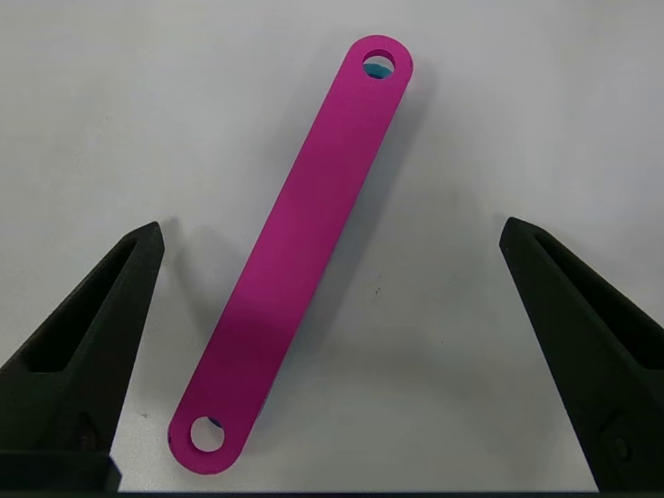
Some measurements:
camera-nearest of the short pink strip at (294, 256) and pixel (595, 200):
the short pink strip at (294, 256)
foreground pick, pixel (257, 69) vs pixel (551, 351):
pixel (551, 351)
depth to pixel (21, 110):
137 mm
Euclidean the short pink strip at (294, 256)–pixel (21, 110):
102 mm
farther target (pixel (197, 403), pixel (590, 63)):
pixel (590, 63)
